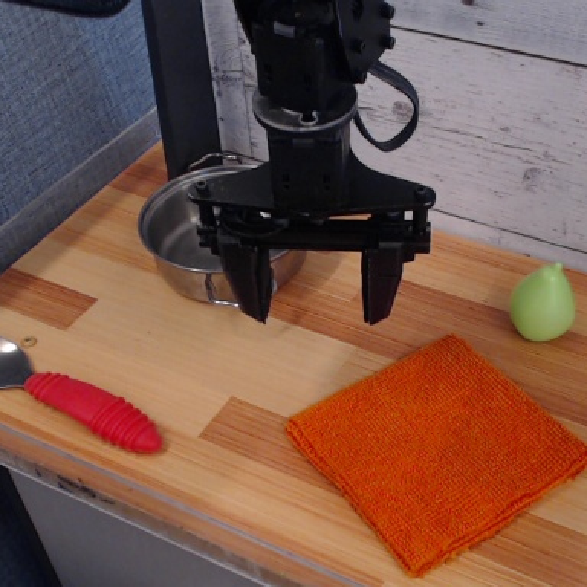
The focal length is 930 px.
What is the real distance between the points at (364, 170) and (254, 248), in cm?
5.7
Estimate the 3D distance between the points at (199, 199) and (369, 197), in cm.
7.0
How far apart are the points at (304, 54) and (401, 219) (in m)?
0.089
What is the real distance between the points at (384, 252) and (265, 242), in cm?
5.3
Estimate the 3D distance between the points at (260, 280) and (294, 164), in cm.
7.3
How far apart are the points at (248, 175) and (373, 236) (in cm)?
5.9
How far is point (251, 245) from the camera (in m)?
0.391
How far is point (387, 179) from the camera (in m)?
0.388
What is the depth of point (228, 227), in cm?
39.1
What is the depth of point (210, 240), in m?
0.401
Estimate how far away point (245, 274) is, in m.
0.401
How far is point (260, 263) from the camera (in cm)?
41.7
